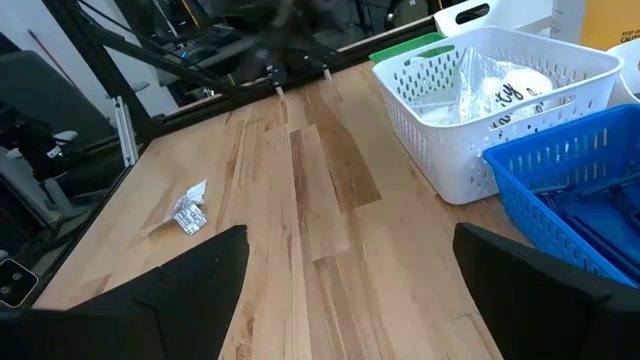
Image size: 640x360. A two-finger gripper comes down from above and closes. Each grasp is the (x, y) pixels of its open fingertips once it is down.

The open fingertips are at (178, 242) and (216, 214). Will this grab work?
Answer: No

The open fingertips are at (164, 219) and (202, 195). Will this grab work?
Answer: Yes

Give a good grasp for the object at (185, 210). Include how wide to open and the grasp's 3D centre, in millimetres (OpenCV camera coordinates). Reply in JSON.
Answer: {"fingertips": [[169, 227], [205, 203]], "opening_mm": 51, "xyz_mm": [-173, 44, 401]}

